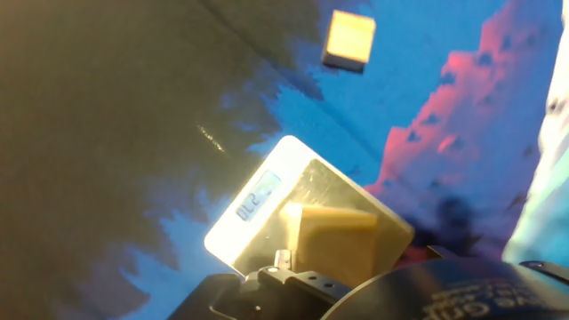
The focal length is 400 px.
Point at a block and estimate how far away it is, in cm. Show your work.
Position in the image: (347, 52)
Edges: (327, 37), (370, 47)
Size in the image = sqrt((370 - 327)^2 + (47 - 37)^2) = 44 px
Real size ≈ 3.2 cm
Distance = focal length * real size / size in the image = 400 * 3.2 / 44 = 29.1 cm
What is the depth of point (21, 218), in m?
0.294
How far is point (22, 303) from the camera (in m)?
0.293
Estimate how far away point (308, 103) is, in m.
0.314
